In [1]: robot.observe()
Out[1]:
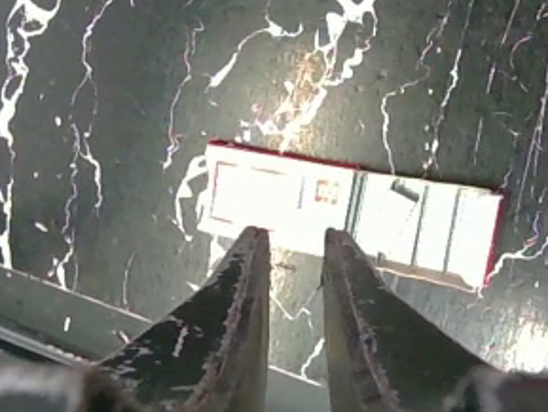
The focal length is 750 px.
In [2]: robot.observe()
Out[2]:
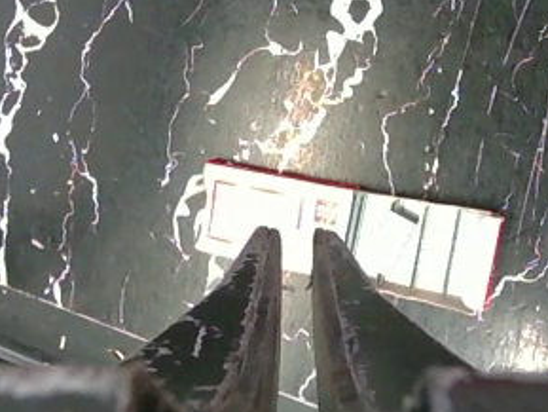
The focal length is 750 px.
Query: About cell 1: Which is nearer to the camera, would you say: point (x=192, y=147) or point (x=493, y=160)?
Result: Point (x=493, y=160)
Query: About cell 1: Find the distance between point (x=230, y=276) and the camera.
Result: 11.7 centimetres
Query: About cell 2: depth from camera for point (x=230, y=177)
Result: 32.4 centimetres
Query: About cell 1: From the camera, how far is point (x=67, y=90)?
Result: 36.3 centimetres
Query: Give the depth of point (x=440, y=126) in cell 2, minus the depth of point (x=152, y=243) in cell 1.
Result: -5.8 centimetres
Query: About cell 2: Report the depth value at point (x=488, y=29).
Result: 28.9 centimetres
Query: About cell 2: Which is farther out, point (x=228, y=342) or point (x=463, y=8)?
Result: Point (x=463, y=8)
